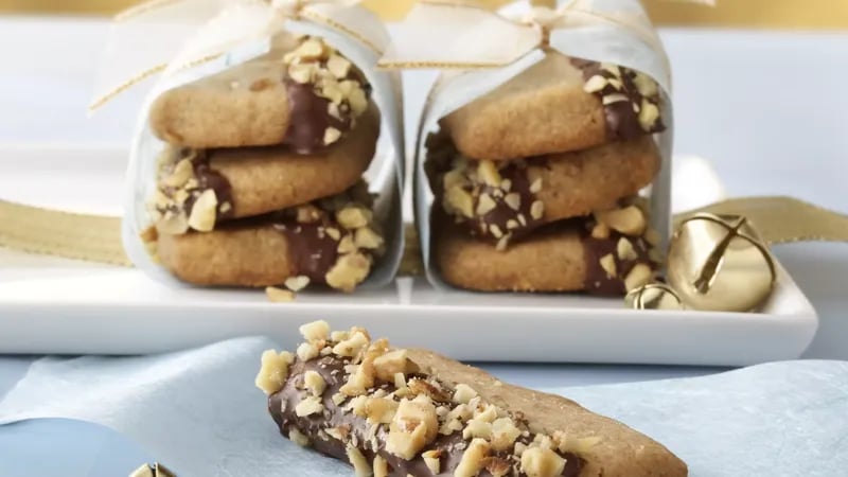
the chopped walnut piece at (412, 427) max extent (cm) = 1.5
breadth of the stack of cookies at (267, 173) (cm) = 7.2
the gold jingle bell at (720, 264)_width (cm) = 3.1
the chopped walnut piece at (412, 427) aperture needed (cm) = 1.0
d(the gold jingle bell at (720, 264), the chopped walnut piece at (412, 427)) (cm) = 14.6
